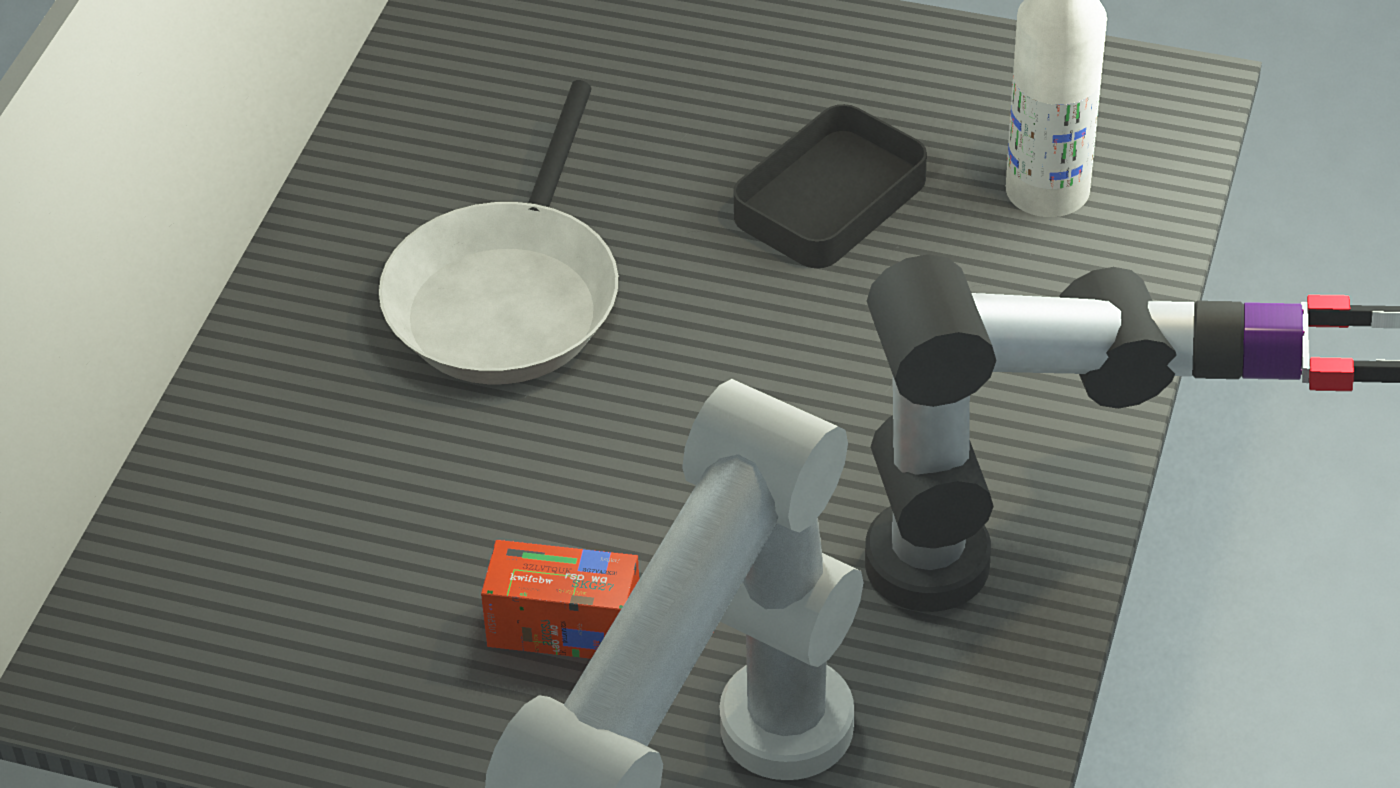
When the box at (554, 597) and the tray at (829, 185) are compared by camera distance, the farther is the tray.
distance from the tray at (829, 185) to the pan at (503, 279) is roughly 1.2 ft
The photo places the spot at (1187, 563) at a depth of 12.3 ft.
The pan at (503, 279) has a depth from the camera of 10.1 ft.
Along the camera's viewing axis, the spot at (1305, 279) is 13.4 ft out.
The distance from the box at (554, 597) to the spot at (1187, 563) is 4.2 ft.
